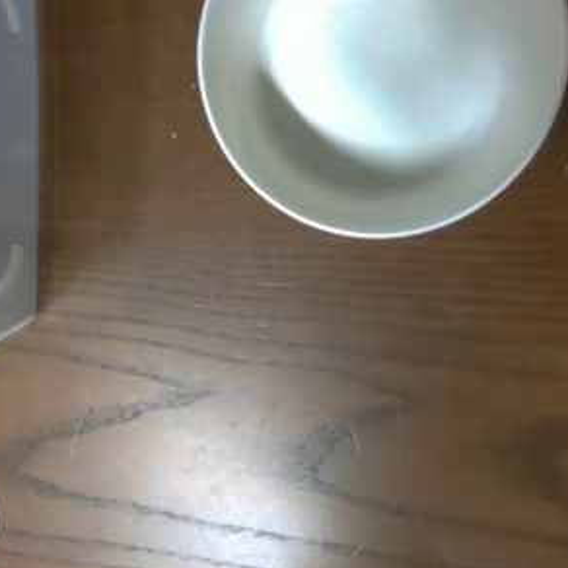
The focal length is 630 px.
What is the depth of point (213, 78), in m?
0.214
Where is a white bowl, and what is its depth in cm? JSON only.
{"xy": [386, 39], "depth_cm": 24.3}
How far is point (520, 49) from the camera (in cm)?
21.9
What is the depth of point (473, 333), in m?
0.258
